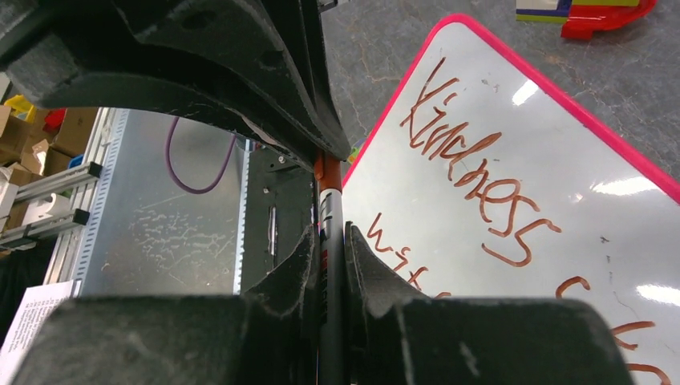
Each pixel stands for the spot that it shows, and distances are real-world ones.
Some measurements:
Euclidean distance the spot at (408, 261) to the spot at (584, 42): 36.7 cm
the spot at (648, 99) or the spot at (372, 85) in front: The spot at (648, 99)
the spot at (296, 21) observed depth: 12.8 cm
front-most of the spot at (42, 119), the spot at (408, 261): The spot at (408, 261)
